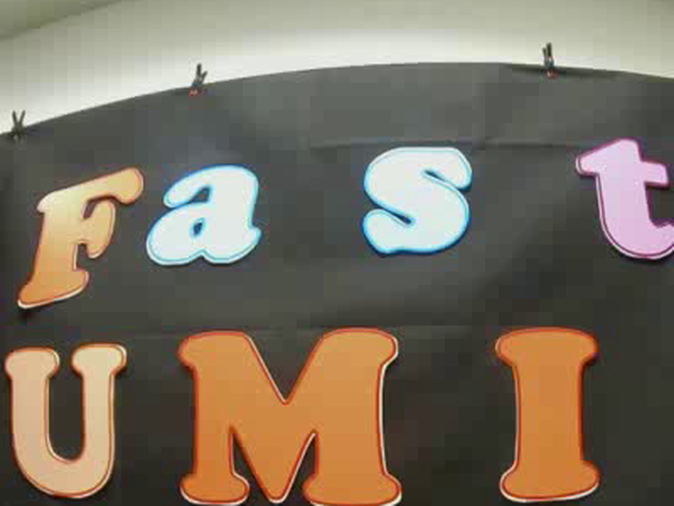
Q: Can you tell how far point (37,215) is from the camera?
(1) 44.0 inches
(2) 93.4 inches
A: 1
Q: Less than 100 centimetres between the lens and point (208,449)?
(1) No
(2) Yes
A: 2
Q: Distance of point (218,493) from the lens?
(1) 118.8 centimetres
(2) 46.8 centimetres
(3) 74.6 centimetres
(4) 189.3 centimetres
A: 3
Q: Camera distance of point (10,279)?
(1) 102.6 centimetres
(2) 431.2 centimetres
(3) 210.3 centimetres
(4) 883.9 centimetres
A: 1
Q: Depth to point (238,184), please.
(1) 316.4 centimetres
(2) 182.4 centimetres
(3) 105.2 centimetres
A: 3
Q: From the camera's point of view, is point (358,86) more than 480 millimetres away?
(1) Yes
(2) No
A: 1
